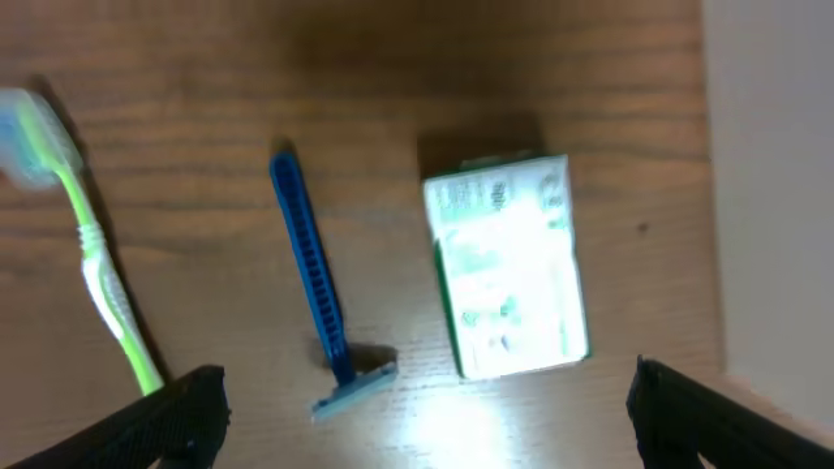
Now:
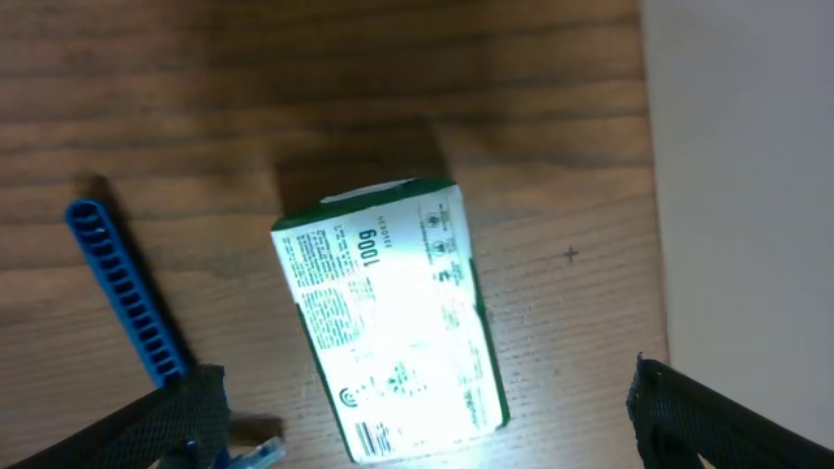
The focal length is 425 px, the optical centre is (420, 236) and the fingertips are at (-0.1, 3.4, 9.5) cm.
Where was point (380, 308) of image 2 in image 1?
[503, 246]
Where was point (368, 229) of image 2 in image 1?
[499, 183]
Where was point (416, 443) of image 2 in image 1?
[515, 365]
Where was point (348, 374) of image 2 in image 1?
[470, 300]
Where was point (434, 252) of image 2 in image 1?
[547, 204]
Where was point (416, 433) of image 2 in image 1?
[516, 355]
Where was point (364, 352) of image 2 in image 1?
[485, 282]
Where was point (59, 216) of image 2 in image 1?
[256, 169]
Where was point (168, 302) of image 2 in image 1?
[325, 244]
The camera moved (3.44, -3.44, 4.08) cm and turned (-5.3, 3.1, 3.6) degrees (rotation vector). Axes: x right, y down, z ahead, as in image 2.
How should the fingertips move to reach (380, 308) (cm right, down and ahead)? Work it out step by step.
Match in image 1: (503, 246)
Lens distortion: small
Corrected for the turn = (503, 246) rotated by (5.3, -3.1, -3.6) degrees = (479, 202)
Shift in y = 202 - 308 = -106 px
Pixels from centre = 202 - 236 = -34 px
Depth = (focal length * move down - pixels from centre * move ahead) / shift = (425 * (-3.44) - (-34) * 4.08) / (-106) = (-1462 - (-138.72)) / (-106) = -1323.28 / (-106) = 12.5 cm
Right of the camera = (x - centre x) * depth / focal length = (380 - 420) * 12.5 / 425 = -1.2 cm
Down from the camera = (y - centre y) * depth / focal length = (308 - 236) * 12.5 / 425 = 2.1 cm
Offset = (right, down, depth) - fingertips = (-1.2, 2.1, 12.5) - (-0.1, 3.4, 9.5) = (-1.1, -1.3, 3.0) cm
Between the fingers? no
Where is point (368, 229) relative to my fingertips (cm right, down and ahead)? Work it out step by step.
Match in image 1: (499, 183)
Lens distortion: small
Corrected for the turn = (499, 183) rotated by (5.3, -3.1, -3.6) degrees = (472, 139)
Shift in x = 472 - 368 = 104 px
Pixels from centre = 472 - 420 = 52 px
Depth = (focal length * move right - pixels from centre * move ahead) / shift = (425 * 3.44 - 52 * 4.08) / 104 = (1462 - 212.16) / 104 = 1249.84 / 104 = 12.0 cm
Right of the camera = (x - centre x) * depth / focal length = (368 - 420) * 12.0 / 425 = -1.5 cm
Down from the camera = (y - centre y) * depth / focal length = (229 - 236) * 12.0 / 425 = -0.2 cm
Offset = (right, down, depth) - fingertips = (-1.5, -0.2, 12.0) - (-0.1, 3.4, 9.5) = (-1.4, -3.6, 2.5) cm
Between the fingers? no
